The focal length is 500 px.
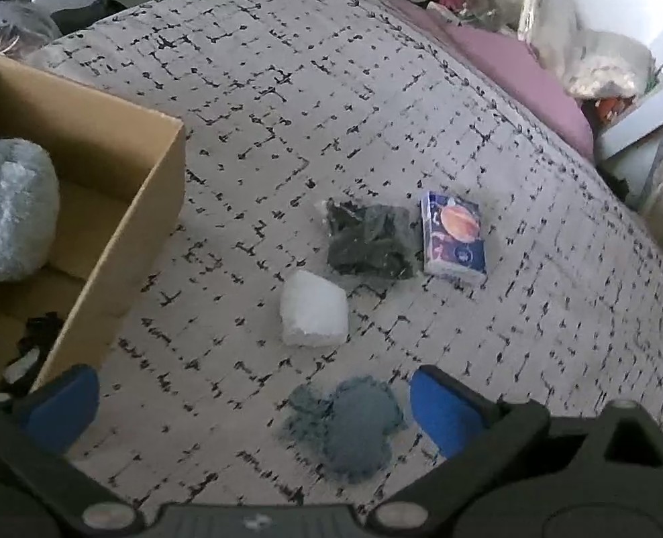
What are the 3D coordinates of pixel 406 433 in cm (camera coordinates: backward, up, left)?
(-29.8, -10.2, -4.8)

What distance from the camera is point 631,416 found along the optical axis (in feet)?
0.272

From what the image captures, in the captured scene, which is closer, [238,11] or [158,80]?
[158,80]

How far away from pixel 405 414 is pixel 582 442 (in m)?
0.226

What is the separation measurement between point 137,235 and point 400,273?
185 millimetres

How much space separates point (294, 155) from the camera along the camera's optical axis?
0.396 meters

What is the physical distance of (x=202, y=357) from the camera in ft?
0.947

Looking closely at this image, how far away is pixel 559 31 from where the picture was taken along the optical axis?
663 mm

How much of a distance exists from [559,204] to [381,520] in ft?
1.609

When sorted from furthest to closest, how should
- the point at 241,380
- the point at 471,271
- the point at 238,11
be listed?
the point at 238,11
the point at 471,271
the point at 241,380

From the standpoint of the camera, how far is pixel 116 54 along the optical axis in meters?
0.377

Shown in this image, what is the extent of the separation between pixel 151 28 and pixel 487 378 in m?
0.410

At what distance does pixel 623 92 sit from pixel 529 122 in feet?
0.785

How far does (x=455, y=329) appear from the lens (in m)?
0.353

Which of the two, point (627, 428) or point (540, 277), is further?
point (540, 277)

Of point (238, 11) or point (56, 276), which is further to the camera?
point (238, 11)

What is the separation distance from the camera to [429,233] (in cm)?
38.1

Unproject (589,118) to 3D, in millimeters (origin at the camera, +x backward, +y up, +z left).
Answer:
(-712, 236, -429)

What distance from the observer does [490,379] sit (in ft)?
1.108

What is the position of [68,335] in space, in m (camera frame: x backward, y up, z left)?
(-0.182, -0.028, 0.106)

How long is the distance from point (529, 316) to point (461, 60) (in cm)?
32.8

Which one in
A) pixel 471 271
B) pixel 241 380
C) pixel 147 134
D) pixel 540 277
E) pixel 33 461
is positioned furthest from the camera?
pixel 540 277

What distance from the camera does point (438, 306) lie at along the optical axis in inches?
14.33
